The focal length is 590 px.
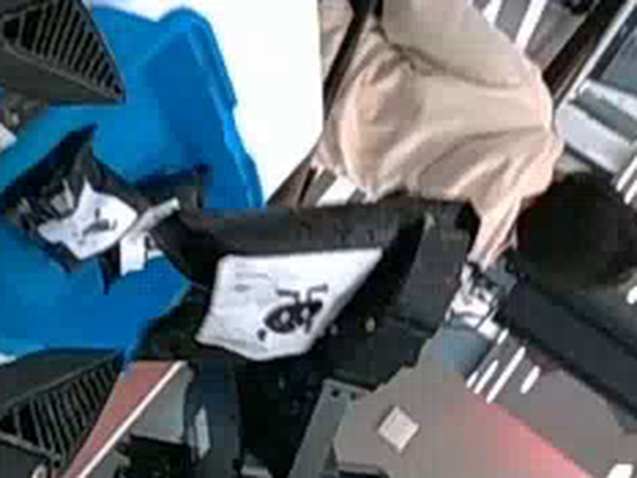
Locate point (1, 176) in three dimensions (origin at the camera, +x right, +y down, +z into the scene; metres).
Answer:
(-0.165, -0.033, 0.306)

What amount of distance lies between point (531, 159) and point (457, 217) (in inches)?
32.16

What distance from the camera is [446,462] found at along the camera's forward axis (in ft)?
8.612

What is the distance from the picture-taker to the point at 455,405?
2.694 m

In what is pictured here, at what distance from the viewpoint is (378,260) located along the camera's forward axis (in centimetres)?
22.9

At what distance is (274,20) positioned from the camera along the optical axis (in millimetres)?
552

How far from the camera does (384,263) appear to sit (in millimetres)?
232

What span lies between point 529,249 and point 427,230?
0.990 metres

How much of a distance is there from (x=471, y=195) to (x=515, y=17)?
4.721 metres

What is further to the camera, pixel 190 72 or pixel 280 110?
pixel 280 110

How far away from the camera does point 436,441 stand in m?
2.633

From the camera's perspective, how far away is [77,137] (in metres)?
0.387

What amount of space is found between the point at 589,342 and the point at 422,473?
3.511 feet

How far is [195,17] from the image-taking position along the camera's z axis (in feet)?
1.112

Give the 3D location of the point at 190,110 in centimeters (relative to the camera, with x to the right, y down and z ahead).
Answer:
(-10.0, -10.0, 45.8)

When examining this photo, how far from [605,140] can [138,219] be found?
30.267 ft

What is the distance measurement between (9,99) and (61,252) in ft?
0.426

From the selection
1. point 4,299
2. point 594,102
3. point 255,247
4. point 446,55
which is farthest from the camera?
point 594,102

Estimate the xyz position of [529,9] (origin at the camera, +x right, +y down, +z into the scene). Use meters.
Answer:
(1.905, -2.083, 5.277)

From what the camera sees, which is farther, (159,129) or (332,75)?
(332,75)

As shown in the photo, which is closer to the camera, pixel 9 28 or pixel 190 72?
pixel 9 28

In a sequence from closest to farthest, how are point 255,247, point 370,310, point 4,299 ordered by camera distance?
point 255,247 < point 370,310 < point 4,299

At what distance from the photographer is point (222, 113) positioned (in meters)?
0.447
